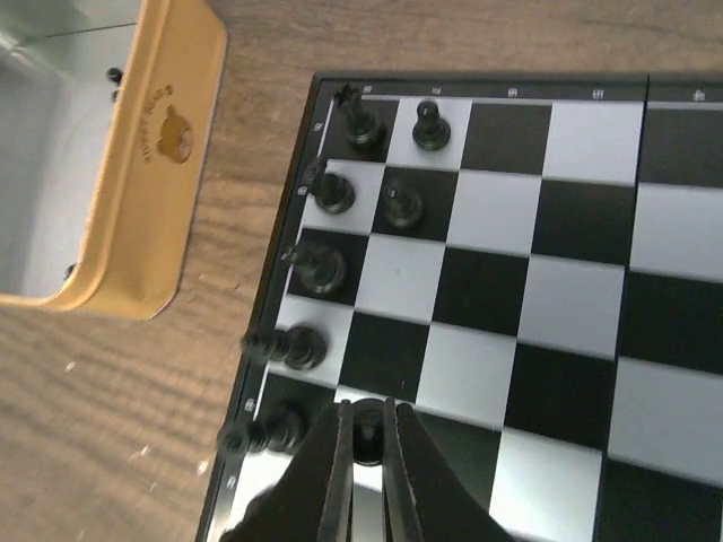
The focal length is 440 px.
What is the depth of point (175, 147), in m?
0.22
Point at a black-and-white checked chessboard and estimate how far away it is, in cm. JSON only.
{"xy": [543, 318], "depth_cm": 15.7}
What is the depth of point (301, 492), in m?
0.06
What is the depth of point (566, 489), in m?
0.14
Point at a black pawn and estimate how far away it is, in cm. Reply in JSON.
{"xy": [430, 132], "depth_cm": 17.5}
